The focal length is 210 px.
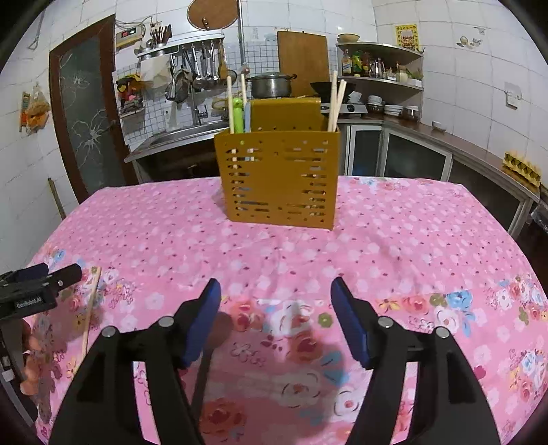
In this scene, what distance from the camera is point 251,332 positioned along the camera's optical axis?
6.55 inches

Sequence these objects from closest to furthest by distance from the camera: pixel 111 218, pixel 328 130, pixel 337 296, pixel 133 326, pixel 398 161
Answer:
pixel 337 296
pixel 133 326
pixel 328 130
pixel 111 218
pixel 398 161

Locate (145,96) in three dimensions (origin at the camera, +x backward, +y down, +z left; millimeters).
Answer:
(-1045, -884, 890)

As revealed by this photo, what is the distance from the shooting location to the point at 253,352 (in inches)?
5.95

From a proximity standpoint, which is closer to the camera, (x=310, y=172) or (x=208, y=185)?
(x=310, y=172)

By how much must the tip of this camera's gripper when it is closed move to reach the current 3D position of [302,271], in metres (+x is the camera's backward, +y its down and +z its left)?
(-0.091, 0.014, -0.028)

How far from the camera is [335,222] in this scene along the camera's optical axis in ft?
0.933

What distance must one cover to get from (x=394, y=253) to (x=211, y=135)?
2.957ft

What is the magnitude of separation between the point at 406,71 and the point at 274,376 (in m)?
1.961

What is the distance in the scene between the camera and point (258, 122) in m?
0.284

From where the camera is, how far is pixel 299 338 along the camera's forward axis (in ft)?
0.523

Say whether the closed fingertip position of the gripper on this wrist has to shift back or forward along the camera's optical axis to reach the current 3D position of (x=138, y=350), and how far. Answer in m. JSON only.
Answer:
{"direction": "back", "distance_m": 0.070}

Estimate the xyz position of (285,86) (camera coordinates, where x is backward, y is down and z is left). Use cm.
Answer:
(-104.0, -80.6, -6.3)

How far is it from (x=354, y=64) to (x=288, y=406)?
6.376ft

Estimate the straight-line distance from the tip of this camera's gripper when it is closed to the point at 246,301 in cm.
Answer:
8.0

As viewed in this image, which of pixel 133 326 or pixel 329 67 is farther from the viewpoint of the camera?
pixel 329 67

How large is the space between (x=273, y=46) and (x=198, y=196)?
148.0cm

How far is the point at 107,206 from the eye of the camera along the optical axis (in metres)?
0.392

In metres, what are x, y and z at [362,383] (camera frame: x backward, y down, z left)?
(-0.118, 0.123, -0.068)

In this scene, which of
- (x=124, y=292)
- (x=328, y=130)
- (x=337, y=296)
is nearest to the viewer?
(x=337, y=296)

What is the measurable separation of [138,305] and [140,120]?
1.479 meters

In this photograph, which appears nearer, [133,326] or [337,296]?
[337,296]

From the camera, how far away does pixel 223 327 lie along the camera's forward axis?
17.1 centimetres

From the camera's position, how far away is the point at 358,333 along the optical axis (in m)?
0.072

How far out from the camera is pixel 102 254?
254 mm

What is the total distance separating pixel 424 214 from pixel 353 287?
0.209 m

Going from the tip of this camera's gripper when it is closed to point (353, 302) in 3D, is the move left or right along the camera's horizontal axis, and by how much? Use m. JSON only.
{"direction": "right", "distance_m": 0.036}
